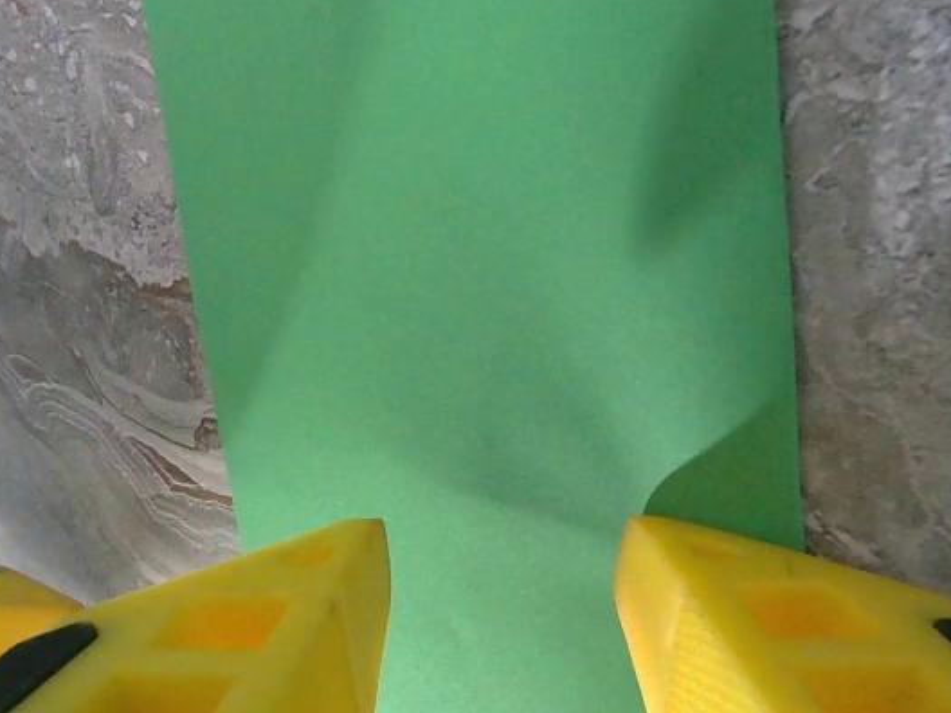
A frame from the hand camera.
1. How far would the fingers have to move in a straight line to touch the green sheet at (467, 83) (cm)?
6.1 cm.
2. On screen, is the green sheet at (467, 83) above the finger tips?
Yes.
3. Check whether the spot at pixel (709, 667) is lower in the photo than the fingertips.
Yes.
